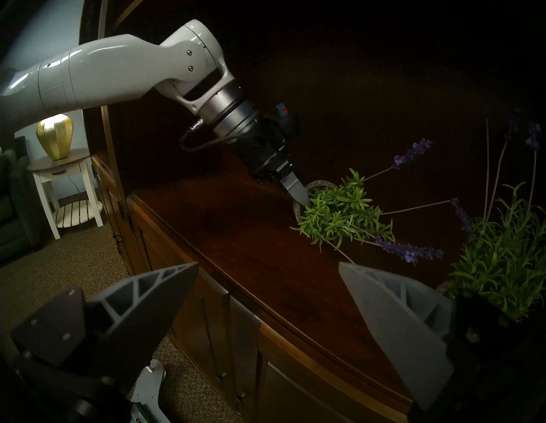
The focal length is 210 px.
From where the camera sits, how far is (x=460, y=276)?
165 millimetres

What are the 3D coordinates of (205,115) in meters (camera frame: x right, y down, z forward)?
(-0.089, -0.132, 0.281)

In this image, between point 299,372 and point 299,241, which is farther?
point 299,241

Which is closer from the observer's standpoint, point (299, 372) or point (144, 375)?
point (299, 372)

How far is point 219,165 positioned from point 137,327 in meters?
0.650

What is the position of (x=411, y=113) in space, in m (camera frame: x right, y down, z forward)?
(0.231, -0.156, 0.304)

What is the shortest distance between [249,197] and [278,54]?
1.084 feet

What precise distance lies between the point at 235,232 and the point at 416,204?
0.331m

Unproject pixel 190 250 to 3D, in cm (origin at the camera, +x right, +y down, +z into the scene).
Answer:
(-13.0, 6.7, 33.7)

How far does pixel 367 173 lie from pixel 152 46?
39.4 centimetres

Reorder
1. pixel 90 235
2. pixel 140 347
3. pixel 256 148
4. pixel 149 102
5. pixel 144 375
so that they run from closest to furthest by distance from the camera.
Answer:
pixel 140 347 → pixel 256 148 → pixel 149 102 → pixel 144 375 → pixel 90 235

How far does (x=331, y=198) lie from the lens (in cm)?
33.7

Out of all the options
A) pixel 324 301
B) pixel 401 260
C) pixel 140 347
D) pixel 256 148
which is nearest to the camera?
pixel 140 347

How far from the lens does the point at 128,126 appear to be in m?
0.454

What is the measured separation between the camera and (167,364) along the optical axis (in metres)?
0.787

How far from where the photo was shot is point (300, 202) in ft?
1.071

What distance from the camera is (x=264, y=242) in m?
0.359

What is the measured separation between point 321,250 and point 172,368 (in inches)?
35.24

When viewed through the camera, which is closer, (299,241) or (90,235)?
(299,241)

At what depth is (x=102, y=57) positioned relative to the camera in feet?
0.598

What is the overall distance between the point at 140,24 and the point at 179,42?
0.337m

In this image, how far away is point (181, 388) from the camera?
0.706m

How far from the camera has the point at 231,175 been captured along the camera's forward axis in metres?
0.643
